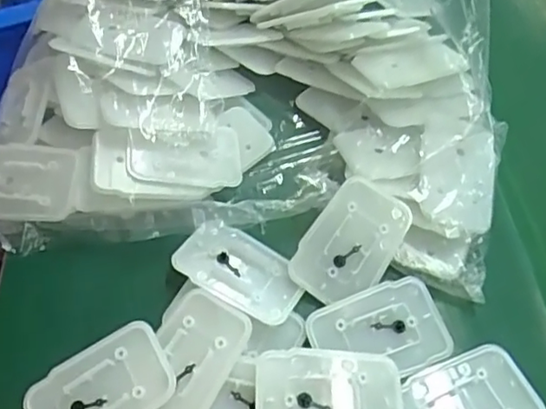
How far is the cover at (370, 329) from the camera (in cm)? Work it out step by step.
Edge pixels: (311, 346), (431, 297)
Actual span ≈ 6.5 cm
Span in pixels = sqrt((431 - 311)^2 + (346 - 297)^2) = 130 px
Focal length ≈ 590 px
Depth = focal length * actual span / span in pixels = 590 * 6.5 / 130 = 29.5 cm
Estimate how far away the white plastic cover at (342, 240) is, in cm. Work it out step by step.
Edge pixels: (384, 193), (317, 300)
Actual span ≈ 6.8 cm
Span in pixels = sqrt((384 - 317)^2 + (300 - 193)^2) = 126 px
Depth = focal length * actual span / span in pixels = 590 * 6.8 / 126 = 31.8 cm
